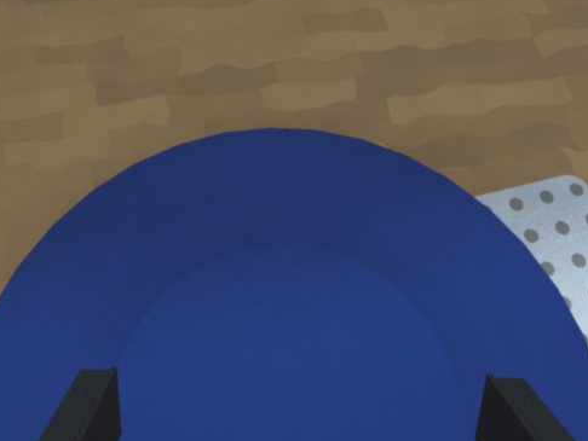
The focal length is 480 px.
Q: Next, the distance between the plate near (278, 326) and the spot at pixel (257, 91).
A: ~4.2 inches
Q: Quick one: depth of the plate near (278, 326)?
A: ~7.1 inches
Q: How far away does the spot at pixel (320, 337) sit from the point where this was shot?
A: ~7.1 inches
